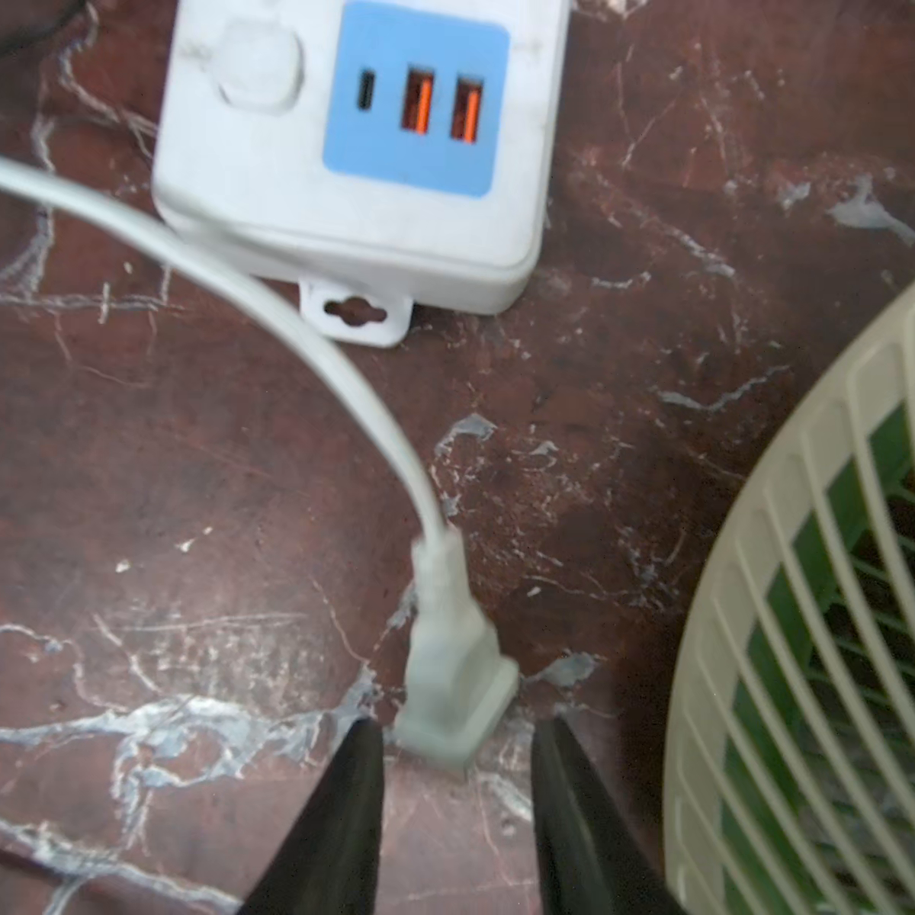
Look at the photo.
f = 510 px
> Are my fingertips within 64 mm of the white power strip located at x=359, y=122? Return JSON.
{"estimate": false}
